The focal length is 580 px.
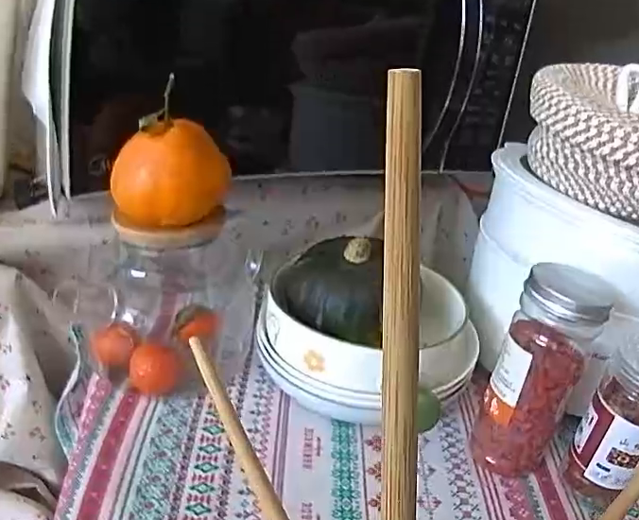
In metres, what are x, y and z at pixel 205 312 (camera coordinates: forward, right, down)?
(0.473, -0.094, 0.040)

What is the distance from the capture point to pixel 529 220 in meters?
0.41

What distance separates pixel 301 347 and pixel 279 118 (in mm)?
222

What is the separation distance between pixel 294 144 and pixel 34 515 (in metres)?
0.42

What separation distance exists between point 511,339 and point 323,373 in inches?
4.99

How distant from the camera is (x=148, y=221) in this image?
0.37m

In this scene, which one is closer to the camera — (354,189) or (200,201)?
(200,201)

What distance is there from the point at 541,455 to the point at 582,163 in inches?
8.33

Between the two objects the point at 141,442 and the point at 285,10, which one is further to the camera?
the point at 285,10

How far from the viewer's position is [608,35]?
0.67m

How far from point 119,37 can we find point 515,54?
39.7 centimetres

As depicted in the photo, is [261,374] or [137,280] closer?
[137,280]

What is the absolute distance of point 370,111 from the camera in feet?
1.80

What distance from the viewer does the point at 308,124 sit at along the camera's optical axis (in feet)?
1.73

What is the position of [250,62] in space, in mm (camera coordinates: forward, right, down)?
(470, -61, -169)

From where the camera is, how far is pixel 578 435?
36.4cm

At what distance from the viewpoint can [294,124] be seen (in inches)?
20.43

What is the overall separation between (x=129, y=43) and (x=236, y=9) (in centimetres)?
8.8

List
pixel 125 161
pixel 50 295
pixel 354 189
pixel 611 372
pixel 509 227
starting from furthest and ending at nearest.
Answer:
pixel 354 189 → pixel 50 295 → pixel 509 227 → pixel 125 161 → pixel 611 372

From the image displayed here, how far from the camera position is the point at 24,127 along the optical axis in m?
0.54

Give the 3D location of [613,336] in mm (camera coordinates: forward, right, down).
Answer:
(379, 212, 47)

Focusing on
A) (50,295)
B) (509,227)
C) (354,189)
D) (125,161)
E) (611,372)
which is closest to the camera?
(611,372)

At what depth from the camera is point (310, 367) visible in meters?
0.39
